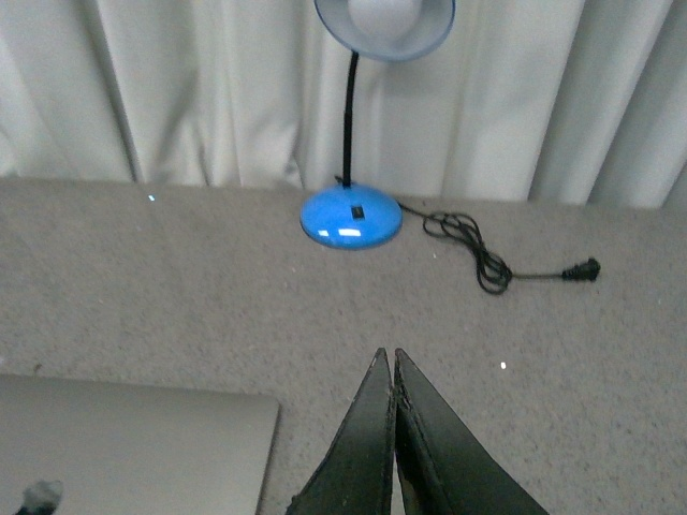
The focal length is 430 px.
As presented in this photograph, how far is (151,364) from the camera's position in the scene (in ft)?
1.33

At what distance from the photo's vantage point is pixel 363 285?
495 millimetres

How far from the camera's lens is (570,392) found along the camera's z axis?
382 mm

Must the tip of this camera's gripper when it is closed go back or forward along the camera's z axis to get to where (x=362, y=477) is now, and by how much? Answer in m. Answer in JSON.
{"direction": "back", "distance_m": 0.038}

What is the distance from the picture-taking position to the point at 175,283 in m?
0.50

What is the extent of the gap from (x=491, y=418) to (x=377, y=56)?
1.117 ft

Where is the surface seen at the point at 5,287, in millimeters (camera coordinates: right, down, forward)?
(-395, 28, 494)

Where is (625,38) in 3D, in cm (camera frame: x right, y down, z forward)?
(33.3, -26.6, 50.1)

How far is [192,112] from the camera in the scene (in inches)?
24.91

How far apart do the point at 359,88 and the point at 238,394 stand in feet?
1.30

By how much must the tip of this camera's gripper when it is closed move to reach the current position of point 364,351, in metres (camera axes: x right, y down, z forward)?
(0.012, 0.065, 0.320)

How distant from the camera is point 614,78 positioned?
527 millimetres

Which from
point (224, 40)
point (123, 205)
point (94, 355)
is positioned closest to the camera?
point (94, 355)

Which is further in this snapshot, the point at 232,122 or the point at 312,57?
the point at 232,122

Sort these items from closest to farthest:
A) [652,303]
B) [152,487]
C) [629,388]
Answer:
[152,487] < [629,388] < [652,303]

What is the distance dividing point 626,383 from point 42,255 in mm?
671

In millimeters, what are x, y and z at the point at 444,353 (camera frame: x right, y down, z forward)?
(99, 89, 418)

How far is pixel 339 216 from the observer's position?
560 millimetres

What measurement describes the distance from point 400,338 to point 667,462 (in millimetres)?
234

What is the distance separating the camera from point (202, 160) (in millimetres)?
672

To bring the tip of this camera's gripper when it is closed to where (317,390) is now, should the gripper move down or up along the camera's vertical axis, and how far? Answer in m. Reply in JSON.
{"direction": "down", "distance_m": 0.093}

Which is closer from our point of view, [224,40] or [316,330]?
[316,330]

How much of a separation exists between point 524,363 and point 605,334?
0.334 ft

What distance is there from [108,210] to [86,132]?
12.0cm

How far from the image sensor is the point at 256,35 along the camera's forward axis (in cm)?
51.1

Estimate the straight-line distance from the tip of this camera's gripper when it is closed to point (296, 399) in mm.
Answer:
300

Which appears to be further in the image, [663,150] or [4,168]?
[4,168]
